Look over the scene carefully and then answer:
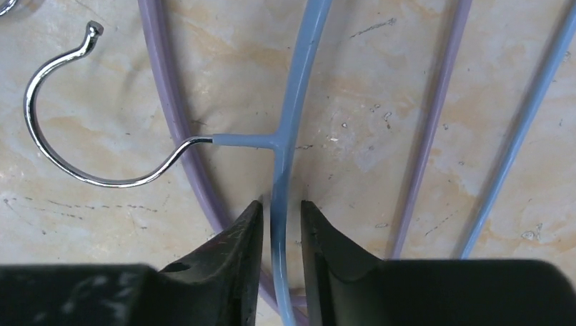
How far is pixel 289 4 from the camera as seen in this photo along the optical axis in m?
0.114

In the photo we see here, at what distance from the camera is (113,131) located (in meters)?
0.132

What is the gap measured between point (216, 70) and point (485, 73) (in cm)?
11.3

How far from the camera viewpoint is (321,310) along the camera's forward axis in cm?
8.2

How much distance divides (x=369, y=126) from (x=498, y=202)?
0.085 m

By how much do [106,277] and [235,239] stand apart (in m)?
0.063

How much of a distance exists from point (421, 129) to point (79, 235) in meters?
0.173

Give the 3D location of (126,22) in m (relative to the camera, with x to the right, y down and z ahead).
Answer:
(-0.060, -0.052, 0.114)

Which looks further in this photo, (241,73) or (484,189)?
(484,189)

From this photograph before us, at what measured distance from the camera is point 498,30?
12.2cm

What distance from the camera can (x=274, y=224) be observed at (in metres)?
0.150

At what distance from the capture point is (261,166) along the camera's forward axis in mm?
142

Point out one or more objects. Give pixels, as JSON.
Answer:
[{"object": "blue hanger", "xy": [303, 68]}, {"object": "purple hanger", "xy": [164, 96]}]

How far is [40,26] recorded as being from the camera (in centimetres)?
11.3

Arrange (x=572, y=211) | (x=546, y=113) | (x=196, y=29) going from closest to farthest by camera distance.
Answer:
(x=196, y=29)
(x=546, y=113)
(x=572, y=211)

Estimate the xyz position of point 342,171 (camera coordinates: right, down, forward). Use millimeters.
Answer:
(26, 4, 146)

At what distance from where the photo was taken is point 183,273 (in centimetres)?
6.5

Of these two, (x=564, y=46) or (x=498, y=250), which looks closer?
(x=564, y=46)
